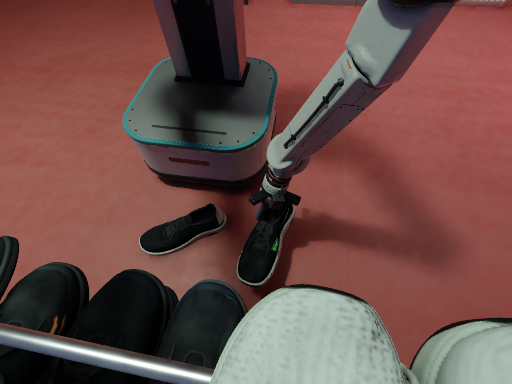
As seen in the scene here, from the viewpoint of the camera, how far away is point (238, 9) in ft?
2.444

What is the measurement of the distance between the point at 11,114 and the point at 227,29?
1.256m

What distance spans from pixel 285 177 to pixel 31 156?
46.47 inches

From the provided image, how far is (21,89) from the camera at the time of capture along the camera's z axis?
136.7cm

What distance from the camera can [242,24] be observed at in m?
0.814

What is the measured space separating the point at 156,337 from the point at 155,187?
0.752 meters

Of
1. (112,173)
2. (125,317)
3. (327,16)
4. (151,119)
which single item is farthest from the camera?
(327,16)

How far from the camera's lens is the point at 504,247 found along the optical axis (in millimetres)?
827

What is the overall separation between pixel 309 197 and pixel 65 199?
3.117 ft

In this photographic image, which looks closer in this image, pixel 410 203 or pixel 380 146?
pixel 410 203

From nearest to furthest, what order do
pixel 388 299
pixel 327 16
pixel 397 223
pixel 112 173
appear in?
pixel 388 299 < pixel 397 223 < pixel 112 173 < pixel 327 16

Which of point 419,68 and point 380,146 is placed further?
point 419,68

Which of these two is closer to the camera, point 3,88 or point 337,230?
point 337,230

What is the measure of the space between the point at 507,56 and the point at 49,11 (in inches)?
119.70

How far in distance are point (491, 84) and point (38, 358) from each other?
190.0 centimetres

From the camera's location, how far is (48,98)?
4.325 ft

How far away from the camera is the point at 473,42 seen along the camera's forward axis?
1.475m

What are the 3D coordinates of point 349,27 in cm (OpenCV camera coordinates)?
(60.2, -106.0, 161.1)

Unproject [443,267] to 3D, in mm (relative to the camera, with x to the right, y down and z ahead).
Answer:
(599, 241, 799)

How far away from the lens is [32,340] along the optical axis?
180 mm

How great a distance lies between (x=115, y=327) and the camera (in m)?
0.307

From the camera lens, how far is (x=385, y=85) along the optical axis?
0.351 meters

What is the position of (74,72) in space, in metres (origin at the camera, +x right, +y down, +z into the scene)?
(-1.044, -0.687, 1.438)
